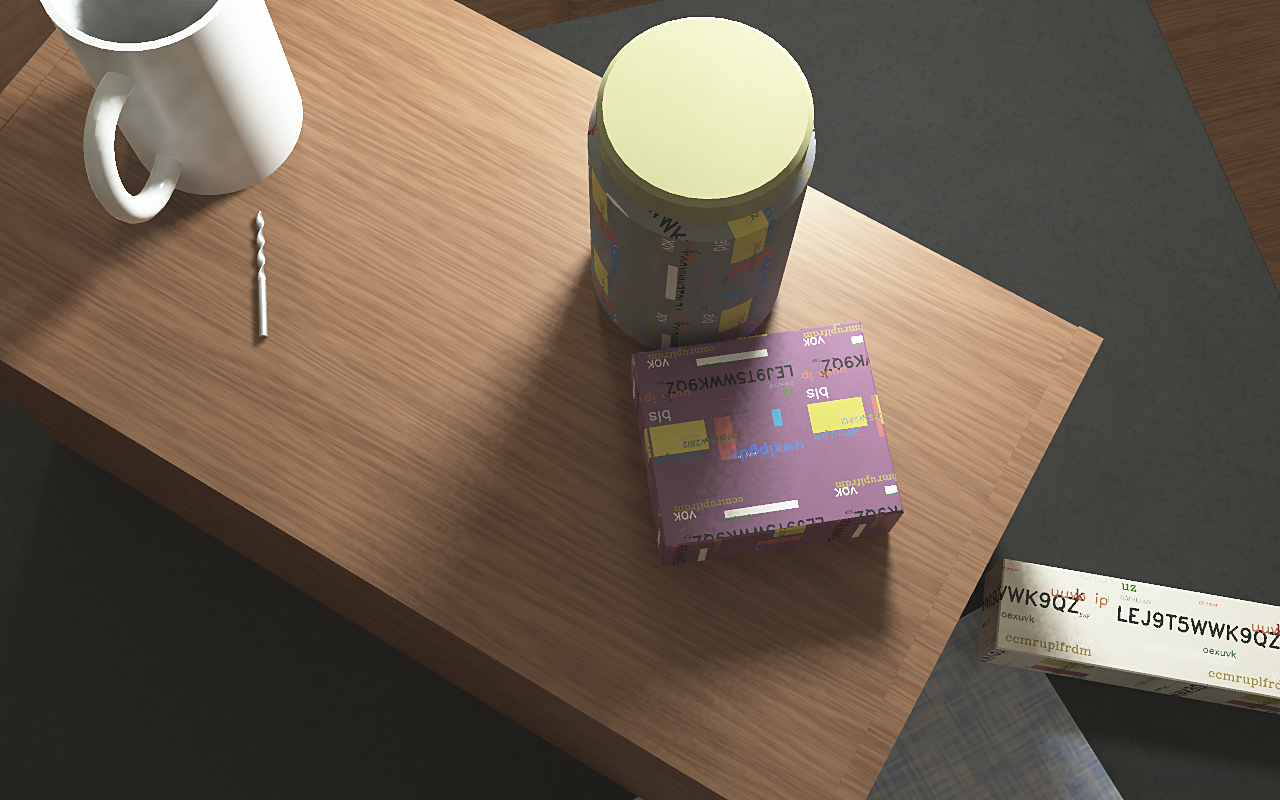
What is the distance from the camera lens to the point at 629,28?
85.5 cm

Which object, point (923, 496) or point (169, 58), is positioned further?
point (923, 496)

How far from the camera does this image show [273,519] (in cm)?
53.0

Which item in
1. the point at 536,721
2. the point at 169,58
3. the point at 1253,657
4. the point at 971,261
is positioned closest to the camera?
the point at 169,58

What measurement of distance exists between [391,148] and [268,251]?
2.57 inches

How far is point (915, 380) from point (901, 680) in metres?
0.116

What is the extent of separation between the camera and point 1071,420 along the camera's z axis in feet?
2.549

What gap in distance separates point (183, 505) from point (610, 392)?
0.806 feet

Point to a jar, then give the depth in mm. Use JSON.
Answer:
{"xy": [696, 180], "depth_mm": 441}

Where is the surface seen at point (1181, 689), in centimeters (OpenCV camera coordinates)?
(26.9, 14.4, 71.0)

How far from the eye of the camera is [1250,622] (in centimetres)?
70.2

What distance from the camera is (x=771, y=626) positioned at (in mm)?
520

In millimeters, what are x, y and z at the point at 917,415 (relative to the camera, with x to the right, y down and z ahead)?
(106, 6, 548)

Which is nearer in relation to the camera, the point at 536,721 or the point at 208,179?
the point at 208,179

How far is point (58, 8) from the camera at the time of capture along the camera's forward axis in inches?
19.52

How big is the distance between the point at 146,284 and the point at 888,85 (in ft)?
1.526

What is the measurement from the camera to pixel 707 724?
50.8 centimetres

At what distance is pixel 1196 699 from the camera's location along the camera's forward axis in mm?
726
